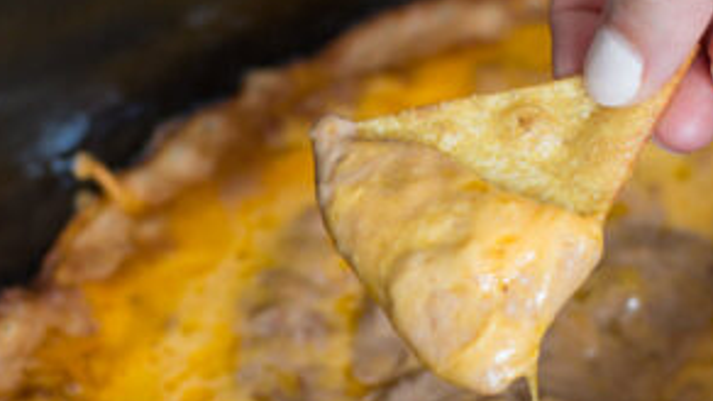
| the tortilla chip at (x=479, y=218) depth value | 33.3 cm |
